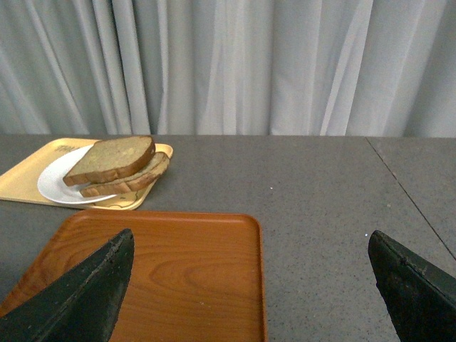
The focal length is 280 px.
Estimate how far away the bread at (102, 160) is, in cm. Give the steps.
Actual size: about 13.1 cm
Endpoints: (74, 165), (152, 154)
Size in the image = sqrt((152 - 74)^2 + (165 - 154)^2) = 79 px
Distance = focal length * actual size / size in the image = 280 * 13.1 / 79 = 46.4 cm
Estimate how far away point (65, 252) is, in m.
0.398
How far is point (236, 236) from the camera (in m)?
0.418
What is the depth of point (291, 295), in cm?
34.1
